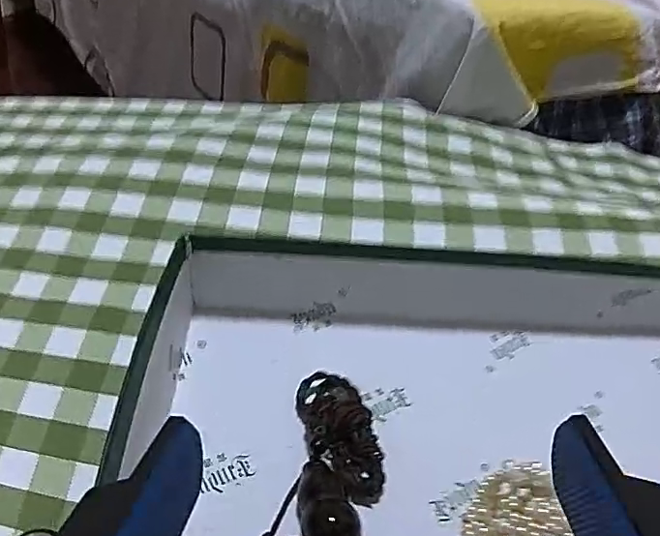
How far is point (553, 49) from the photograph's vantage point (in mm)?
434

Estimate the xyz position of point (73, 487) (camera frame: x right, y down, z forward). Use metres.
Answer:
(-0.082, 0.068, 0.167)

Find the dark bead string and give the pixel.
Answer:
(337,474)

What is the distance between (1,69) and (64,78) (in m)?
0.316

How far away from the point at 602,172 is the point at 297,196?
0.770 ft

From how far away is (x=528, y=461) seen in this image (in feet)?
0.605

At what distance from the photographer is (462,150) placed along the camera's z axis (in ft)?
1.195

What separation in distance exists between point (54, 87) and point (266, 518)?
5.622 ft

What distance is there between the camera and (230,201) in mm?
285

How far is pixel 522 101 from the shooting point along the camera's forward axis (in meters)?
0.417

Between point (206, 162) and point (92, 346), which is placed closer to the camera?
point (92, 346)

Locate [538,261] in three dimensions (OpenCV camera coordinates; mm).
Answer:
(78, -3, 216)

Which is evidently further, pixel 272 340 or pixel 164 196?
pixel 164 196

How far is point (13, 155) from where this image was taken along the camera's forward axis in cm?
30.8

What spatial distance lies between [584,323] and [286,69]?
1.453ft

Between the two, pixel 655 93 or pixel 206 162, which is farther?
pixel 655 93

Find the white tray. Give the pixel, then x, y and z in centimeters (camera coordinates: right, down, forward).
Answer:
[574, 281], at (9.5, 0.5, 22.0)

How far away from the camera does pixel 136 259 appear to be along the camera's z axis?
0.253 meters

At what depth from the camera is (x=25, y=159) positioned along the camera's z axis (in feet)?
0.998
